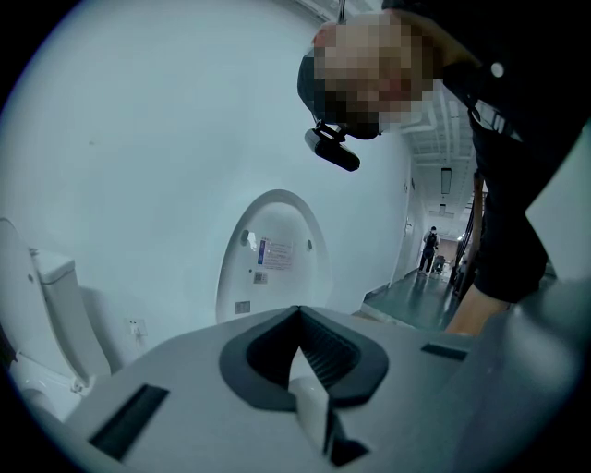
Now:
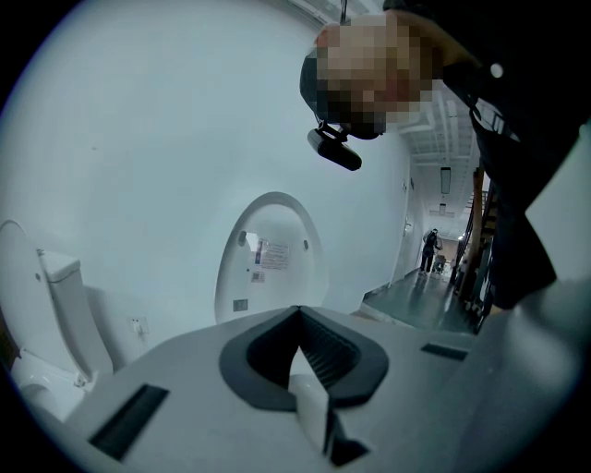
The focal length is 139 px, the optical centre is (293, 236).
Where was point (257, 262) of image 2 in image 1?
[259, 263]
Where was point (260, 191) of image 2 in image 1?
[263, 189]
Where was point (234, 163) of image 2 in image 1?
[236, 160]
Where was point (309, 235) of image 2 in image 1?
[313, 234]
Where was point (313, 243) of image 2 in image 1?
[317, 243]
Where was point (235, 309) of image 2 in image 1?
[237, 311]
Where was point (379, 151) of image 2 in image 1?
[381, 151]
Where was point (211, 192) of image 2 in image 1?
[212, 190]
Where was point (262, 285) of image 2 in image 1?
[265, 287]
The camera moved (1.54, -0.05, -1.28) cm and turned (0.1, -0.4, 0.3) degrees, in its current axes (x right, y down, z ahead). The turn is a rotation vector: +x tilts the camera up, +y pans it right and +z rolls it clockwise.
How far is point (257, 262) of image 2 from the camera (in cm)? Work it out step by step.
Same point in image 1: (259, 263)
Lens distortion: small
Without the rotation = (259, 263) rotated by (-0.1, 0.4, -0.3) degrees = (260, 263)
Disparity in x = 260 - 257 = 3 px, too small to triangulate
Depth ≈ 43.5 cm
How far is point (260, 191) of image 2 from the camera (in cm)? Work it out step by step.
Same point in image 1: (263, 189)
Lens distortion: small
Without the rotation = (263, 189) rotated by (-0.1, 0.4, -0.3) degrees = (264, 189)
Disparity in x = 264 - 260 = 4 px, too small to triangulate
Depth ≈ 47.0 cm
